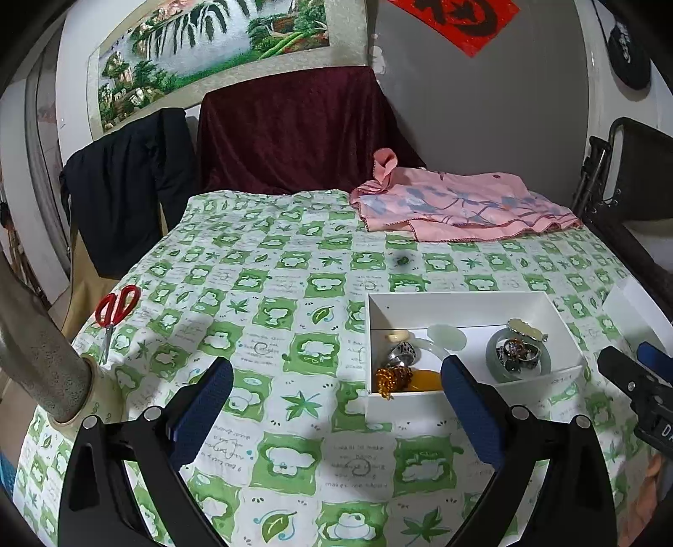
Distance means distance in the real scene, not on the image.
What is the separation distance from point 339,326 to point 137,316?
26.3 centimetres

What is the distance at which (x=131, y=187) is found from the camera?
54.4 centimetres

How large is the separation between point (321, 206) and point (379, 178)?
0.452 feet

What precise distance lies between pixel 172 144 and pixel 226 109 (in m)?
0.242

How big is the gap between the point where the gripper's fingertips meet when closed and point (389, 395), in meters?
0.042

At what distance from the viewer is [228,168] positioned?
533mm

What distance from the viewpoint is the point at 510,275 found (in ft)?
0.944

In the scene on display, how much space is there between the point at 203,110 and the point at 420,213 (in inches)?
21.60

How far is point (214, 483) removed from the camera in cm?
12.5

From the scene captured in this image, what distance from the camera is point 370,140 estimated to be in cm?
46.2

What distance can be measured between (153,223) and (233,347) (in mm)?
660

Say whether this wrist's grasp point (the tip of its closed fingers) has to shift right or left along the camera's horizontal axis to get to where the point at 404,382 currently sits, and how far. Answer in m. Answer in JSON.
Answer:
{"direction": "right", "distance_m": 0.048}

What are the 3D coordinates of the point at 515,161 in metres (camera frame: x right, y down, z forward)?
(0.555, -0.393, 0.600)

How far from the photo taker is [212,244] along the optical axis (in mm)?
393

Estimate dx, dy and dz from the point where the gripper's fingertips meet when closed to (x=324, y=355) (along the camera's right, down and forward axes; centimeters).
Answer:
(-1.2, 2.4, 8.7)

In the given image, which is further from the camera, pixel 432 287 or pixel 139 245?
pixel 139 245

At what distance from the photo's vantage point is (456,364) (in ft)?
0.314

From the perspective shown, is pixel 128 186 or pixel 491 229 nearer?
pixel 491 229

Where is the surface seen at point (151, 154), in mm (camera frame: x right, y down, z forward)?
(-541, -384, 530)

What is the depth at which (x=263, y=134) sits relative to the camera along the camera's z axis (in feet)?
1.592

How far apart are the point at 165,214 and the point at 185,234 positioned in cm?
30.4

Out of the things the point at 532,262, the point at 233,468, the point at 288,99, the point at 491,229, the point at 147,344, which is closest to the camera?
the point at 233,468

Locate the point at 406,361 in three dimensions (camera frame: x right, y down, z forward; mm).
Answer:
(54, 59, 193)

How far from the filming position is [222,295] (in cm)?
28.8

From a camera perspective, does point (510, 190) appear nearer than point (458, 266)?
No

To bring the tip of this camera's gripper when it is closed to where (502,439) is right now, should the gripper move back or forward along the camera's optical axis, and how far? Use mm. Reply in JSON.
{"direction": "back", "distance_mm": 76}

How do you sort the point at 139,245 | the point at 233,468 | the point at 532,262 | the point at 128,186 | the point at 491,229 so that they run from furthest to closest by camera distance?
1. the point at 139,245
2. the point at 128,186
3. the point at 491,229
4. the point at 532,262
5. the point at 233,468
